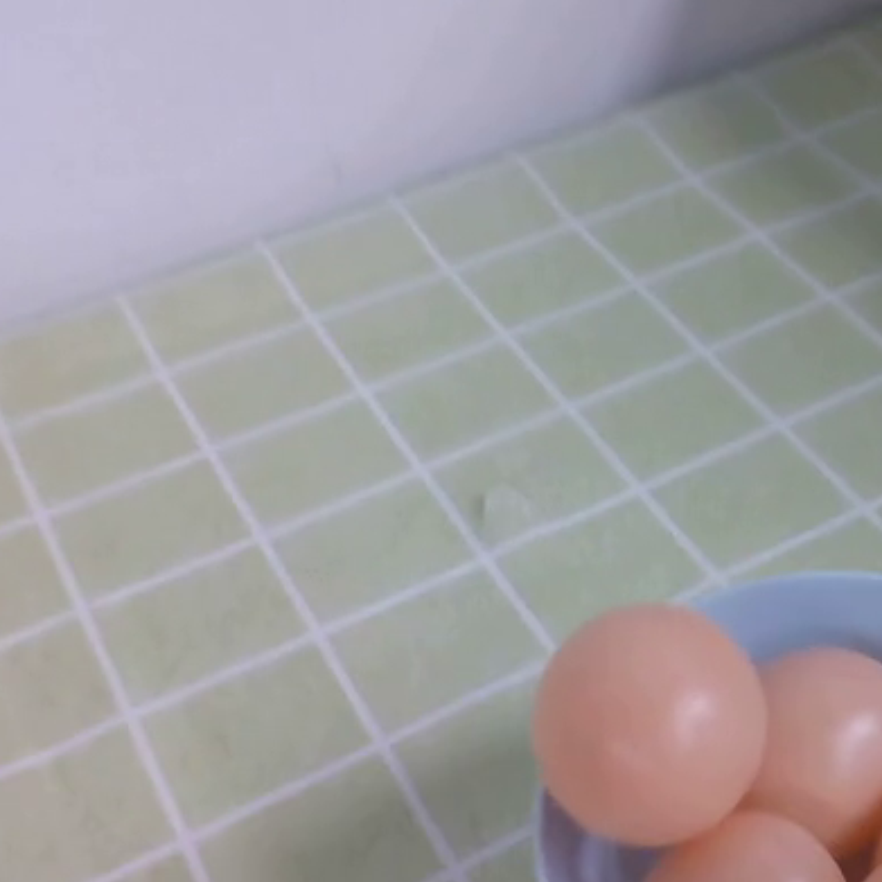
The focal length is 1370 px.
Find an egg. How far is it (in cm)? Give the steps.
Position in the image: (650, 716)
Edge pixels: (649, 605), (649, 844)
Size in pixels = 844 − 605 = 239 px
Physical size ≈ 4.8 cm
Depth = focal length × physical size / size in pixels = 1370 × 4.8 / 239 = 27.5 cm
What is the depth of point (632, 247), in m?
0.510
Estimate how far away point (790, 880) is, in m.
0.264
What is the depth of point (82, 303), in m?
0.503
